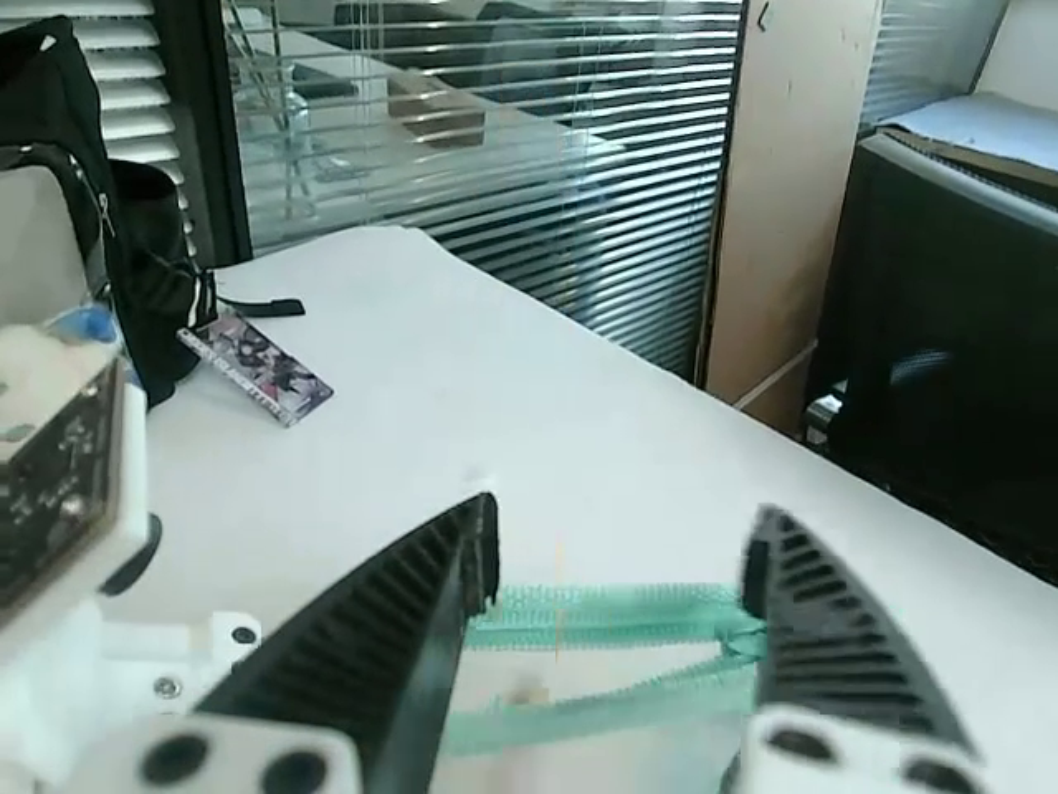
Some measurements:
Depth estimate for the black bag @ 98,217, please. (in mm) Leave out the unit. 421
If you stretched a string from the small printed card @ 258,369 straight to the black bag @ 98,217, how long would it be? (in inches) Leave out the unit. 5.4
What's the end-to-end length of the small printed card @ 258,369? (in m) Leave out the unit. 0.096
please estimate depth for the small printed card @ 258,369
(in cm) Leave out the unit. 51.9
